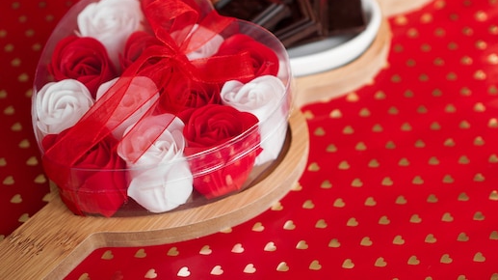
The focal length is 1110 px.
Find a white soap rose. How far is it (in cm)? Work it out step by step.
Position in the image: (157, 163)
Edges: (150, 116), (164, 210)
Size in pixels = √((164 - 150)² + (210 - 116)²) = 95 px
Physical size ≈ 6.5 cm
Depth = focal length × physical size / size in pixels = 1110 × 6.5 / 95 = 75.9 cm
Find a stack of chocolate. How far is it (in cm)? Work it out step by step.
Position in the image: (295, 4)
Edges: (216, 2), (362, 12)
Size in pixels = √((362 - 216)² + (12 - 2)²) = 146 px
Physical size ≈ 11.6 cm
Depth = focal length × physical size / size in pixels = 1110 × 11.6 / 146 = 88.2 cm
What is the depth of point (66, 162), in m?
0.750
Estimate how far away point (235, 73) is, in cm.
78.0
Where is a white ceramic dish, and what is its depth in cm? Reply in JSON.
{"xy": [316, 49], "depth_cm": 87.4}
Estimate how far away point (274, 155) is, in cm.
80.5
